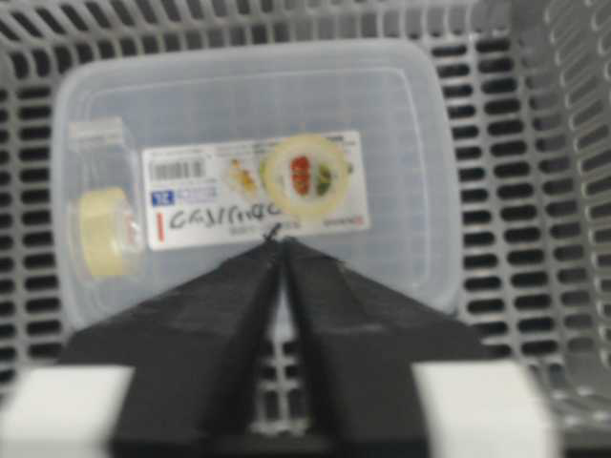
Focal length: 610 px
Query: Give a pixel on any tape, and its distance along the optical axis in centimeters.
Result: <103, 232>, 28 cm
